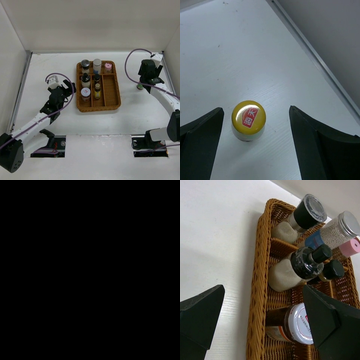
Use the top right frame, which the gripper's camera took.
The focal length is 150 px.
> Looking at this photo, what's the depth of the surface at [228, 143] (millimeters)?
301
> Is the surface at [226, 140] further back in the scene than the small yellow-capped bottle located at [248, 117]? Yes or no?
Yes.
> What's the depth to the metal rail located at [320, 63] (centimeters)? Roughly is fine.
40
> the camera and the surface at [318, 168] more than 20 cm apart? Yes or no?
No.
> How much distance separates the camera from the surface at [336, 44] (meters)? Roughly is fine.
0.38
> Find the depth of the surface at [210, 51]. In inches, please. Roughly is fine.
14
